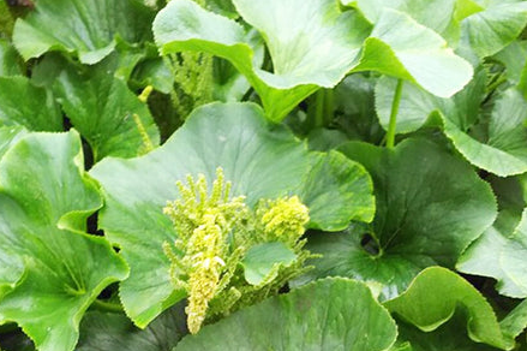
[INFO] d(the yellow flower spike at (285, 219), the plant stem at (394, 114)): 0.25 m
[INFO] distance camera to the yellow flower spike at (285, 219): 1.01 m
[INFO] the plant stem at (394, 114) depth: 1.19 m
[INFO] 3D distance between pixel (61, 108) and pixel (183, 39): 0.31 m
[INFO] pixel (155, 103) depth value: 1.39 m
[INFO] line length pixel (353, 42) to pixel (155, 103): 0.35 m
